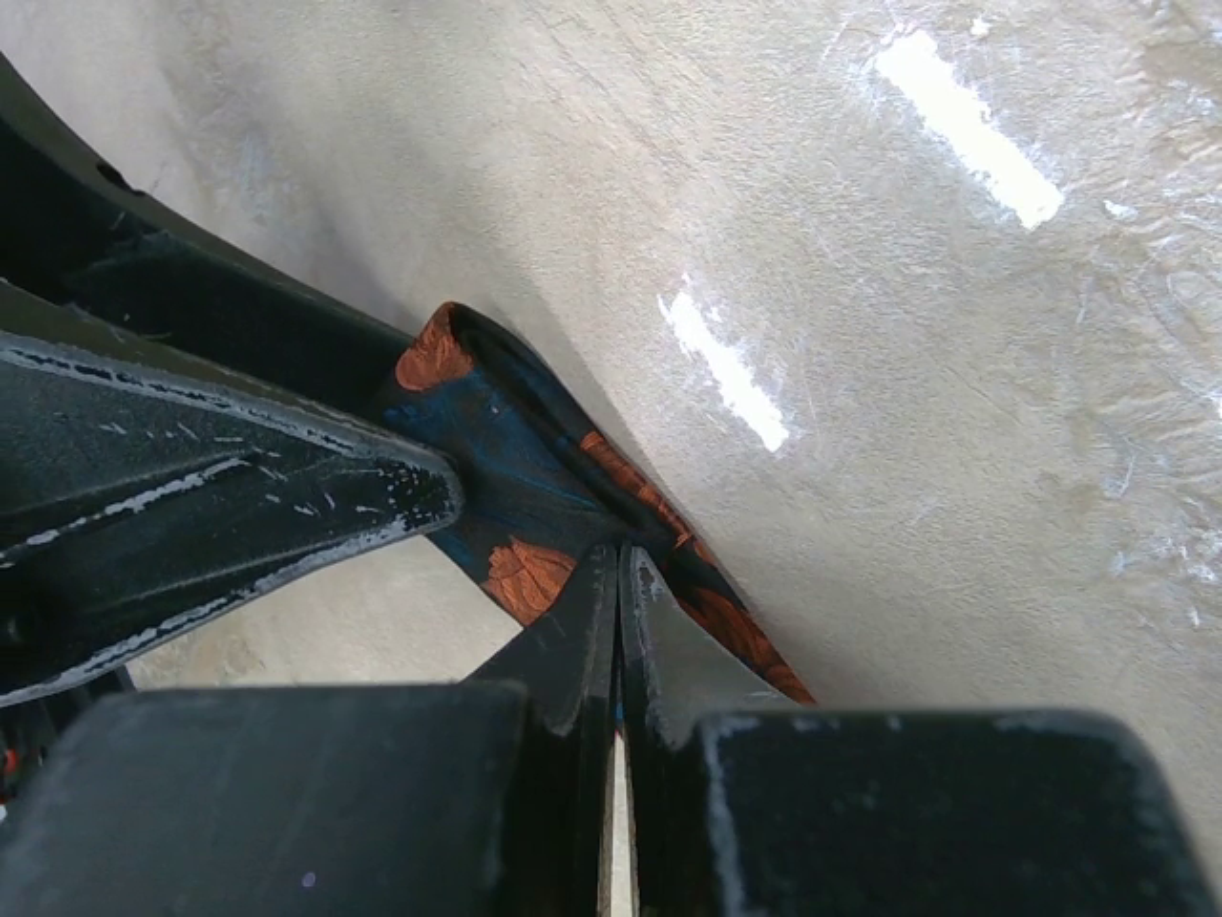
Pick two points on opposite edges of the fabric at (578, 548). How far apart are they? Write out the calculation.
Actual size: about 3.9 cm
Edges: (509, 612), (650, 484)
Apparent size = sqrt((650 - 509)^2 + (612 - 484)^2) = 190 px
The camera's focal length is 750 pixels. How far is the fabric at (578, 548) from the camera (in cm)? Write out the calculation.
Depth = focal length * actual size / apparent size = 750 * 3.9 / 190 = 15.4 cm
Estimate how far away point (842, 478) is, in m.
0.136
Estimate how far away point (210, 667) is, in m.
0.248
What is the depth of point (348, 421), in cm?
12.5
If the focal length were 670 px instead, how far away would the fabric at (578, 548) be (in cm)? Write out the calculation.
Depth = focal length * actual size / apparent size = 670 * 3.9 / 190 = 13.8 cm
